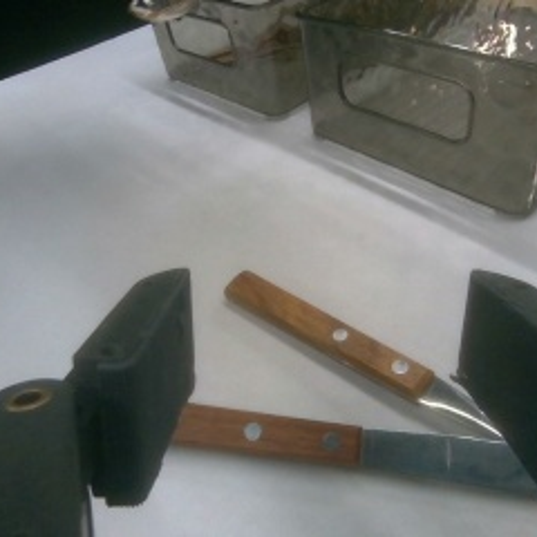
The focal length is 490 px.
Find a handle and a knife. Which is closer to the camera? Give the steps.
Handle: pixel (321, 330), depth ≈ 19.5 cm
Knife: pixel (437, 457), depth ≈ 15.5 cm
Depths: 15.5 < 19.5
Closer: knife
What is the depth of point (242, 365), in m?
0.20
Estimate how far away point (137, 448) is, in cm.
6.8
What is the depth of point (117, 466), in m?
0.07
